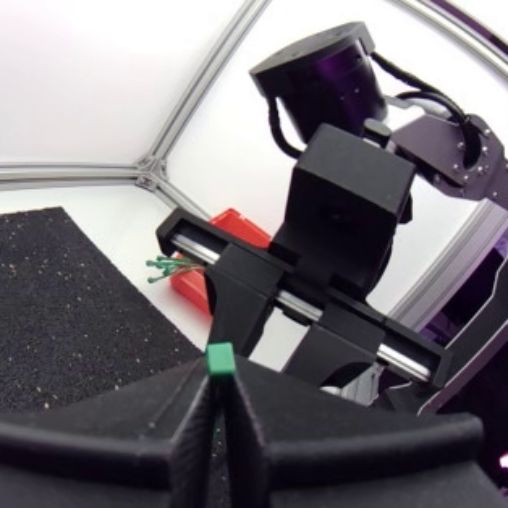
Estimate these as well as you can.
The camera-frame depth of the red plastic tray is 585 millimeters.
